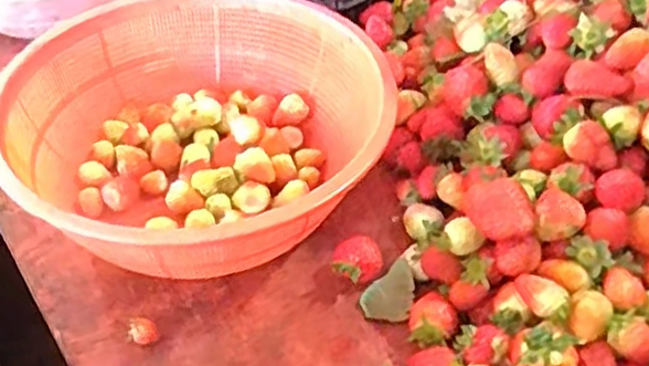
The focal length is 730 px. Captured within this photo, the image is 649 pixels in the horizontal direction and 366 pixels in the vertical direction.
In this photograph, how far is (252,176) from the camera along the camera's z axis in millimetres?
559

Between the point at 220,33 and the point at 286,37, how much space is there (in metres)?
0.061

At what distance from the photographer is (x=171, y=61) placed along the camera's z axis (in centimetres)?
64.8

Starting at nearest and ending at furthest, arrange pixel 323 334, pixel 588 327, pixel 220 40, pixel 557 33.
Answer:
pixel 588 327 → pixel 323 334 → pixel 557 33 → pixel 220 40

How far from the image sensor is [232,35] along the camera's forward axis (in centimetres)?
64.1

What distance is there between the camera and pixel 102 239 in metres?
0.422

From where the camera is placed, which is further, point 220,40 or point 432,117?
point 220,40

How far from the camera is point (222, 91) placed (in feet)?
2.175

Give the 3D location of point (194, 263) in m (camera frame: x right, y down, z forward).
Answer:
(-0.083, 0.052, 0.459)

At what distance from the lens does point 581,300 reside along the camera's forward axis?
43.8 cm

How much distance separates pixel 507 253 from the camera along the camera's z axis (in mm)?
457

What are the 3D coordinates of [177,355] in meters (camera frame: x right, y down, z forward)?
(-0.098, 0.115, 0.473)

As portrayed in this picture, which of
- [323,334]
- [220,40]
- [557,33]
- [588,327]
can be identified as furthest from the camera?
[220,40]

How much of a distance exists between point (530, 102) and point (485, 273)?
0.433 ft

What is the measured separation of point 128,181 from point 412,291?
0.771 ft

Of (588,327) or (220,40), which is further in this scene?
(220,40)

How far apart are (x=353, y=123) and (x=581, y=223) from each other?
0.625 feet

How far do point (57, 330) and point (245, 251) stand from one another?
15.0 centimetres

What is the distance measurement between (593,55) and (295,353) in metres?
0.289

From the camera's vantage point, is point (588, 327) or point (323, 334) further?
point (323, 334)

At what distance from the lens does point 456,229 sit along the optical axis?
48.0 centimetres

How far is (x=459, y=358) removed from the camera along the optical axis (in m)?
0.440

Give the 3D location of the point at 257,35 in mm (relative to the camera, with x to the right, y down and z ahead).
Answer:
(-59, -127, 636)
